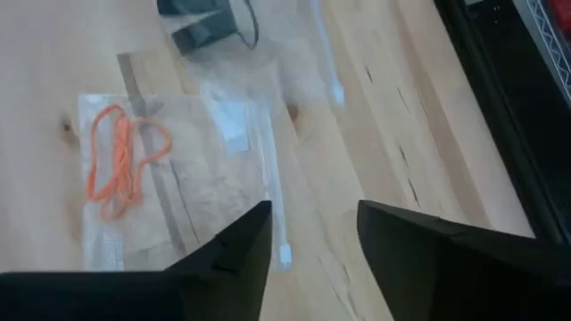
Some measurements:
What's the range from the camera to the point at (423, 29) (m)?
0.338 m.
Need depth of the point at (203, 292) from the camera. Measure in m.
0.041 m.
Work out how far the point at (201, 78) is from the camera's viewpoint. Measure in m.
0.260 m.
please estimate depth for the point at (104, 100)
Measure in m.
0.236 m.
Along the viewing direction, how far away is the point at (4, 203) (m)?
0.206 m.
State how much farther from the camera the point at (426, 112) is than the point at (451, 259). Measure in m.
0.256 m.
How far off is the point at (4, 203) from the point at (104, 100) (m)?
0.101 m.
